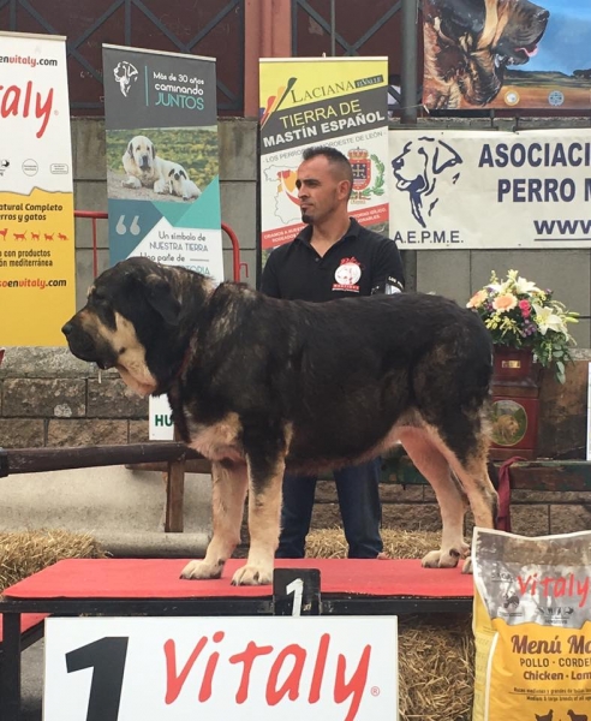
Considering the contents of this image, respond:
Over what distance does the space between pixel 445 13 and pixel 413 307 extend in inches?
190

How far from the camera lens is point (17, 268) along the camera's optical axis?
6.95 m

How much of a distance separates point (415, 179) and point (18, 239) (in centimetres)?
297

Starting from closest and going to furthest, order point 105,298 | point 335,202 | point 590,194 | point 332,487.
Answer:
point 105,298
point 335,202
point 332,487
point 590,194

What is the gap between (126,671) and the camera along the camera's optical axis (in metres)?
2.95

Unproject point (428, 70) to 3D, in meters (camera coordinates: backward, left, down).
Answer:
(-7.88, -1.00, -2.19)

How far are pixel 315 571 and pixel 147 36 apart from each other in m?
7.23

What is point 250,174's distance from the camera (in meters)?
9.19

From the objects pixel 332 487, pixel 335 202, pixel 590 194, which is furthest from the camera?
pixel 590 194

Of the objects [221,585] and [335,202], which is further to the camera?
[335,202]

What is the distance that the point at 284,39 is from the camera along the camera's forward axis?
907 centimetres

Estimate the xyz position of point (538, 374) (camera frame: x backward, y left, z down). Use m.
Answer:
(-6.50, -1.51, 0.09)

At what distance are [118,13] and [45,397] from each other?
4.15m

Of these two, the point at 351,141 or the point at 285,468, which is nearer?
the point at 285,468

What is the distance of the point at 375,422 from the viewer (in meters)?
3.58

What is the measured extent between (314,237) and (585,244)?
3.86 m

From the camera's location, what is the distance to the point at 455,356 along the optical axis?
3561 mm

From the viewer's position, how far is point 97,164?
9.20 metres

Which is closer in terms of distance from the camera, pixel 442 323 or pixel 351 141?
pixel 442 323

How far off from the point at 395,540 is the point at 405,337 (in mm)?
2587

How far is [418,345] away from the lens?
359 centimetres

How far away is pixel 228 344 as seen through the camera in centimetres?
336

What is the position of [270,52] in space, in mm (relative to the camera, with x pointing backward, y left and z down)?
(-9062, 213, -2671)
